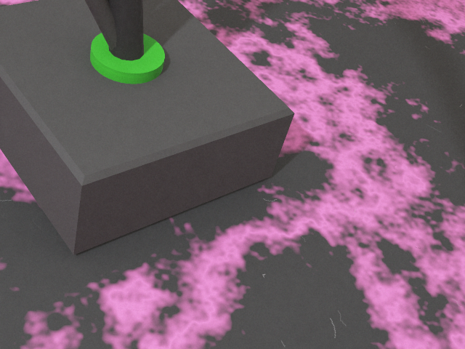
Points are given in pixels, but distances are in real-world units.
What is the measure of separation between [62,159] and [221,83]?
0.08m

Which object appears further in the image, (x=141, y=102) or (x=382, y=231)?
(x=382, y=231)

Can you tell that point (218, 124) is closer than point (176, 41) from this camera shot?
Yes

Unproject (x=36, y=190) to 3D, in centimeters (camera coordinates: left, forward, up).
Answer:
(7.3, 26.9, -0.6)

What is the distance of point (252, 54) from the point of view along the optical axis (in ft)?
1.24

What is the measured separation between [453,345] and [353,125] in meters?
0.12

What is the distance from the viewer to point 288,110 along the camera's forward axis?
0.939 feet

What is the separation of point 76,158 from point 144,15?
0.10 meters

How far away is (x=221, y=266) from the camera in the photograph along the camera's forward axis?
0.27 m

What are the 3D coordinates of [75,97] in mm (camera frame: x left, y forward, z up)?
(57, 262, 28)

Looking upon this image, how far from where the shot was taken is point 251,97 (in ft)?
0.94

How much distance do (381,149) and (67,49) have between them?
15.6 centimetres

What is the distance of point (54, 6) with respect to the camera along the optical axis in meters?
0.30

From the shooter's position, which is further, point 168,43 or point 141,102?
point 168,43

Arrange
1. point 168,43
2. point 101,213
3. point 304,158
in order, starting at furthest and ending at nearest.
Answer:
point 304,158 → point 168,43 → point 101,213

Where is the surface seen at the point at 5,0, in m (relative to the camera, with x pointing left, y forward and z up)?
(0.115, 0.363, 0.088)

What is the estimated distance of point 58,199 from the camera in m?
0.25

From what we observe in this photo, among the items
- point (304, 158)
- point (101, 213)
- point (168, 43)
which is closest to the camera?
point (101, 213)

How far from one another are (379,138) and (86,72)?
152 mm

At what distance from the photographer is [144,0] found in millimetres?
318

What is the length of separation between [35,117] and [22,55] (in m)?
0.03

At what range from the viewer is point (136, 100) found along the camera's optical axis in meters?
0.27

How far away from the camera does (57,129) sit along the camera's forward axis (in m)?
0.25
